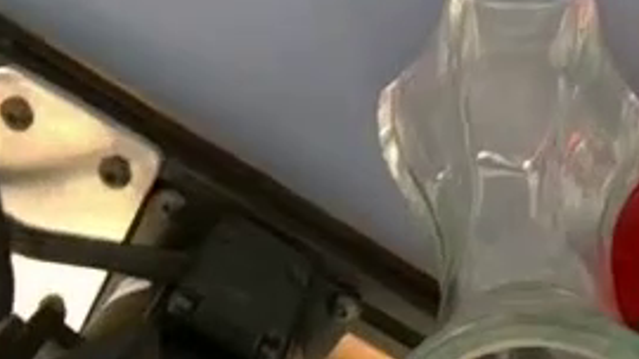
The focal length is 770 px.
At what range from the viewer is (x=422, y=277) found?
0.22 meters

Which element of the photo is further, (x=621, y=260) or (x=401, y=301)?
(x=401, y=301)

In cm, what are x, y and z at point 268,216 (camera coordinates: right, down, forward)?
(-1.4, 1.0, 21.0)

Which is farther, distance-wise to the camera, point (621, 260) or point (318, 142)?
point (318, 142)

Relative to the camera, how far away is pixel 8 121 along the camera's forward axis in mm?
203

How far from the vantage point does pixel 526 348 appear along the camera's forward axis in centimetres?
9.0

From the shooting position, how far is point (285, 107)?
21.2cm

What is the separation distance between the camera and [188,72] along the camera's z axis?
212 millimetres

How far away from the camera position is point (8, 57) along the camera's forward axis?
0.20 metres

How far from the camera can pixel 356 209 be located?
0.22 metres

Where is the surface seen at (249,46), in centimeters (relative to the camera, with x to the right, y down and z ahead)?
(-1.9, -3.5, 20.6)

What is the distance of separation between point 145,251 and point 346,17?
0.259ft

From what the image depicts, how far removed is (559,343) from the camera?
0.08 metres

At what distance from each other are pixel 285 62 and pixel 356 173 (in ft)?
0.12

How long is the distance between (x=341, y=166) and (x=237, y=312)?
2.43 inches

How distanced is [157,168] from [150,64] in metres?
0.03

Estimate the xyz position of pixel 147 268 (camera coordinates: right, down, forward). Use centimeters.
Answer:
(-4.3, 2.2, 19.0)

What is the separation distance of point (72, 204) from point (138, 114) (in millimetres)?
31

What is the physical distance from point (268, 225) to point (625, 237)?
9.1 cm

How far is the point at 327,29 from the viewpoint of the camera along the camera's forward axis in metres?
0.20
